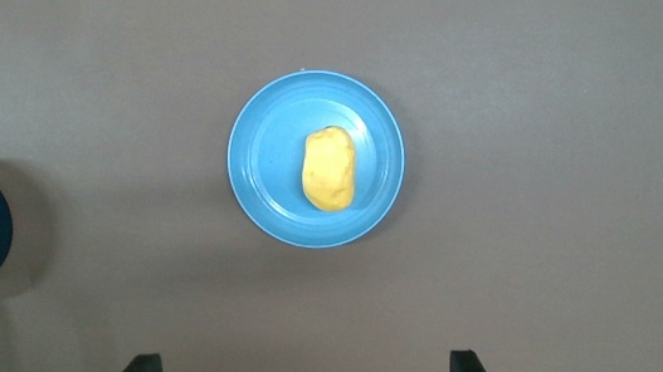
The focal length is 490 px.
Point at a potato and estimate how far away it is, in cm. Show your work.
Pixel: (328, 169)
Edges: (328, 127), (328, 211)
Size in pixels = 211 - 127 = 84 px
True size: about 9.0 cm
Distance from the camera = focal length * true size / size in pixels = 490 * 9.0 / 84 = 52.5 cm
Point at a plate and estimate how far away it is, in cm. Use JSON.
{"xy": [264, 176], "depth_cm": 56.3}
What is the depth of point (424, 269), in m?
0.564
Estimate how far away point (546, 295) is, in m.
0.555
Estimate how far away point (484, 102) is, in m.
0.541
